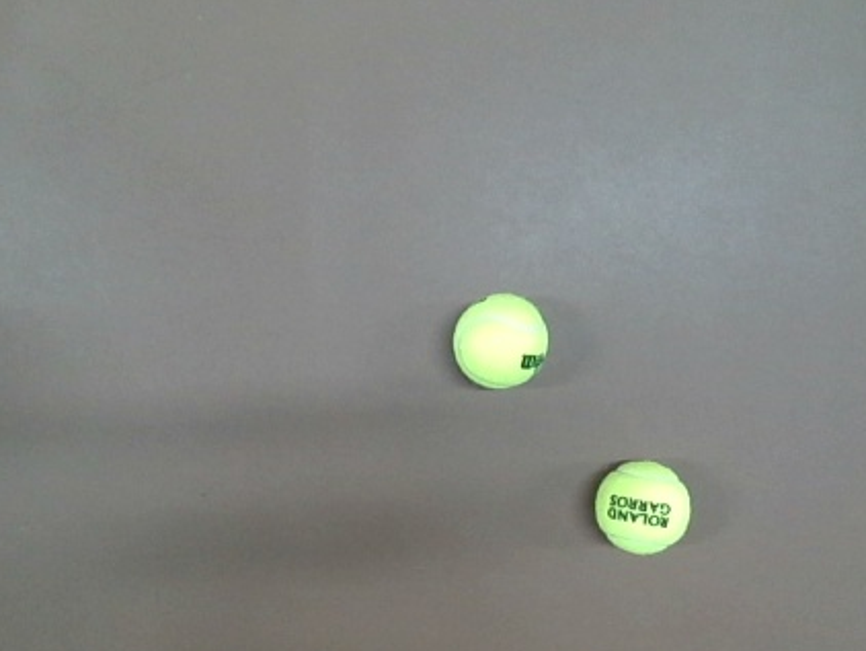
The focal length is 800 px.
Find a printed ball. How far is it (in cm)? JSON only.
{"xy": [643, 508], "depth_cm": 56.1}
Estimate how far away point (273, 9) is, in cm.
57.3
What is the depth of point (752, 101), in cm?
56.8
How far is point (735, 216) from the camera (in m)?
0.583
